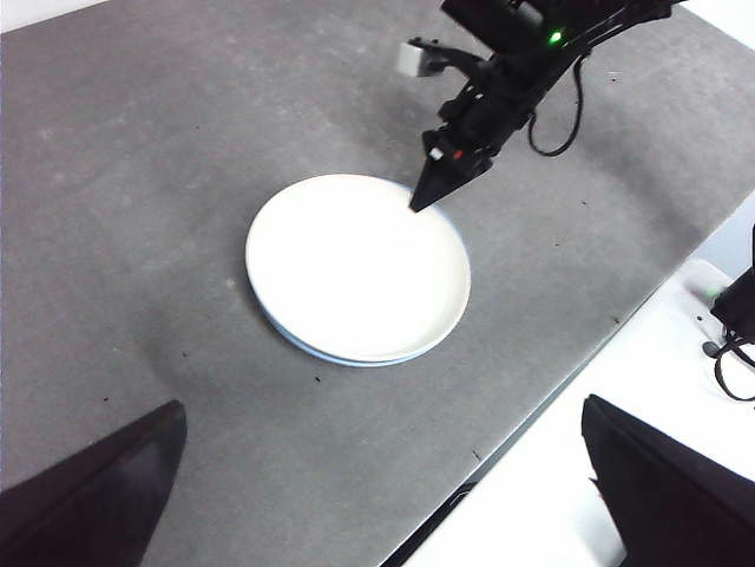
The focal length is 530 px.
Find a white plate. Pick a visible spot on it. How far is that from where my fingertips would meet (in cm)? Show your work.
Where the fingertips would meet: pixel (390, 412), depth: about 12.3 cm
White plate: pixel (360, 266), depth: about 54.1 cm
Ahead = object depth - fingertip depth = 54.1 - 12.3 = 41.8 cm
Right of the fingertips: about -2.7 cm
Down from the fingertips: about -4.8 cm
Total distance = sqrt(ahead^2 + right^2 + down^2) = sqrt(41.8^2 + (-2.7)^2 + (-4.8)^2) = 42.2 cm
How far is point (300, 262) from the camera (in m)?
0.532
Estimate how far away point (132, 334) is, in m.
0.497
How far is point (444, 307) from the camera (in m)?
0.532
